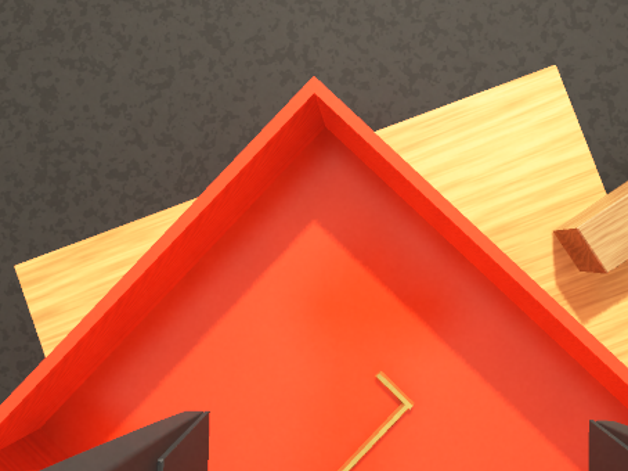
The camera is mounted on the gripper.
Move the end effector until it points at the surface at (370,132) — how far in each direction, sideways and vertical? Go 0.7 cm left and 10.1 cm up.
To get my fingers lined up with the tray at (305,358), which way and how far do I move sideways? 4.0 cm left.
In gripper-forward terms, how far away is the hex key from the tips? It's 9.2 cm.
Where do I need to move, side to side and up and down, to be pointing at the surface at (181,297)? It needs 10.4 cm left and 2.8 cm up.
